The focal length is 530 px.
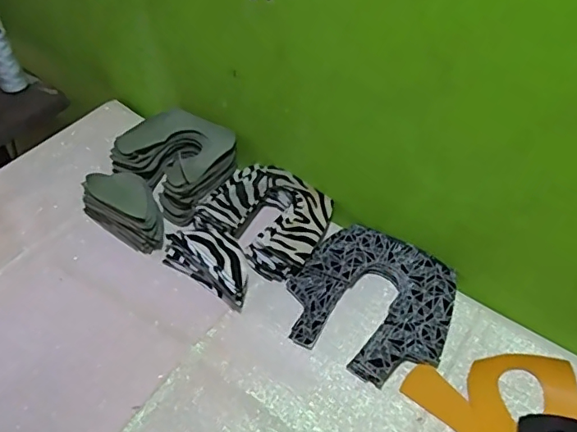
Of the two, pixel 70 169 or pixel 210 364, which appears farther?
pixel 70 169

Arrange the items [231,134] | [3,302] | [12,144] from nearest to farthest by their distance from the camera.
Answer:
[3,302] < [231,134] < [12,144]

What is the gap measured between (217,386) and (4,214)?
407 millimetres

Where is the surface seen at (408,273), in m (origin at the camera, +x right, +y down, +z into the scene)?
(0.153, 0.073, 0.684)

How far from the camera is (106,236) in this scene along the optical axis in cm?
73.7

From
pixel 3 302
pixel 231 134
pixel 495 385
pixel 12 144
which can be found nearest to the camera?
pixel 495 385

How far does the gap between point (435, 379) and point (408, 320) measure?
0.237 ft

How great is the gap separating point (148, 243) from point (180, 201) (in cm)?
7.3

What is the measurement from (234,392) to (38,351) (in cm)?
24.3

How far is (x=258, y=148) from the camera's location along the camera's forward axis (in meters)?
0.786

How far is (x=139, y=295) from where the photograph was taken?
27.19 inches

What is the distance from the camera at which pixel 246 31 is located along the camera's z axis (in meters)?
0.663

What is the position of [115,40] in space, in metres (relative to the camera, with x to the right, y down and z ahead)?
(-0.291, -0.296, 0.899)

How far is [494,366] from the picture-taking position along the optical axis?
621 mm

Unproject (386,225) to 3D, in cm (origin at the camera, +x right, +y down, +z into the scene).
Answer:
(13.4, 1.4, 73.3)

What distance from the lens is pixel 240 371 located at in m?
0.617

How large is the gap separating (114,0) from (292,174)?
0.372 meters

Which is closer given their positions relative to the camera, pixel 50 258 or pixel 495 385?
pixel 495 385

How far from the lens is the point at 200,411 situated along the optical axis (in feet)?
1.919

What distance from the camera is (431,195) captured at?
2.180 ft

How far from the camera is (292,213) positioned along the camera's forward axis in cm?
73.6

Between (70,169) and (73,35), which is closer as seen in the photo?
(70,169)

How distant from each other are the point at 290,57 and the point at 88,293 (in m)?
0.395
